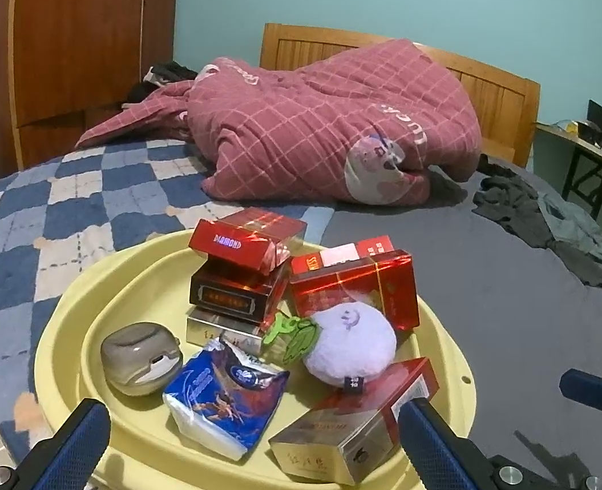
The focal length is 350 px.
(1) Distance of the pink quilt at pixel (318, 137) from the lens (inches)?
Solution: around 20 inches
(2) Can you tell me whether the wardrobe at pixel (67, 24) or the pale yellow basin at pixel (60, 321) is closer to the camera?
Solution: the pale yellow basin
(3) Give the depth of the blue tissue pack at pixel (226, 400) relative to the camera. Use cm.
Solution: around 18 centimeters
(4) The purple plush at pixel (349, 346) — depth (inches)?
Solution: around 7 inches
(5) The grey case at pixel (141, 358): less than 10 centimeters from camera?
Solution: no
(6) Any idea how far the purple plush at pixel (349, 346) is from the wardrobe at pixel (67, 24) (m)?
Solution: around 1.56 meters
